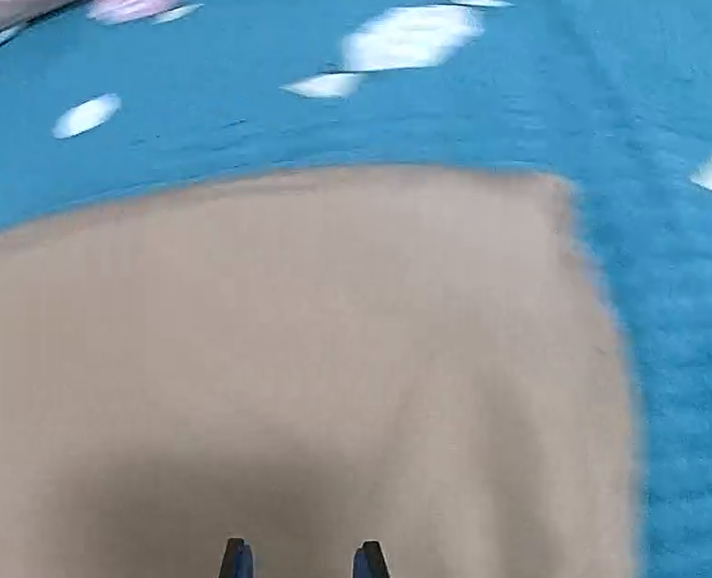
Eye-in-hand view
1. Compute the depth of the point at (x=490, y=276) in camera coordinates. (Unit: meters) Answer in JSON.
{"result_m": 0.230}
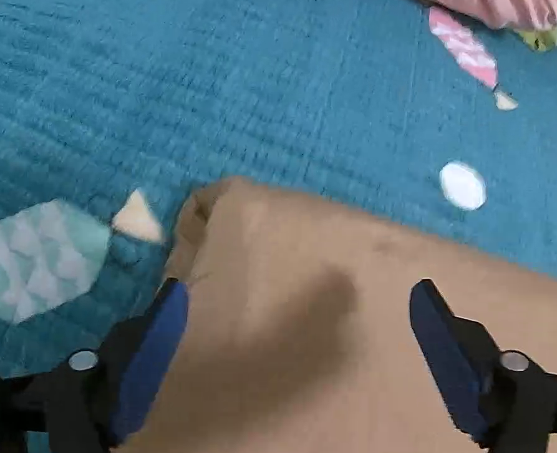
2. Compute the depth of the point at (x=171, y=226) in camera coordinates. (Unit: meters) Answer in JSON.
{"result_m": 0.209}
